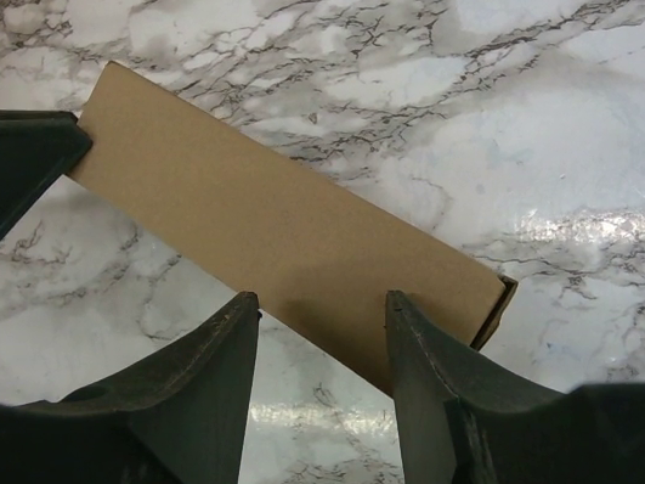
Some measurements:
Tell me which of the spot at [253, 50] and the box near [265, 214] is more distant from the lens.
the spot at [253, 50]
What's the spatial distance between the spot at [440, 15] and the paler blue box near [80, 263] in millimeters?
I don't see a paler blue box.
